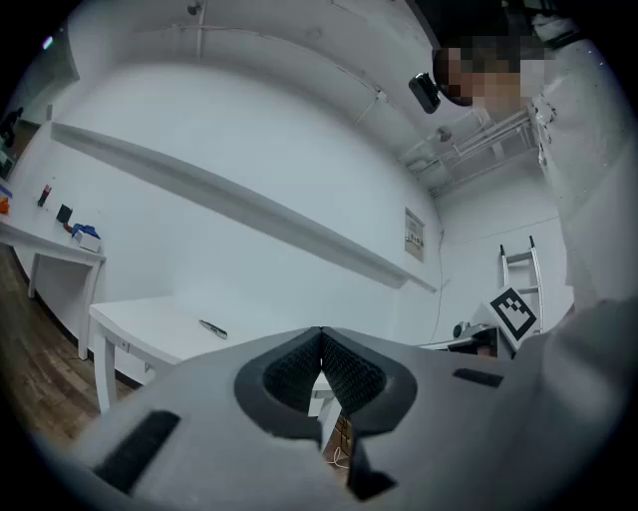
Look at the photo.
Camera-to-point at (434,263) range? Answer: 1.71 m
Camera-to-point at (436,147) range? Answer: 1.48 m
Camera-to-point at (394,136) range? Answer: 1.59 m
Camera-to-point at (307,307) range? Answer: 1.01 m
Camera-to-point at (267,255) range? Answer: 0.95 m
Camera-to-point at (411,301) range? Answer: 1.56 m
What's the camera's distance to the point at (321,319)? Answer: 1.04 m
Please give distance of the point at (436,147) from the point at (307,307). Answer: 2.53 m
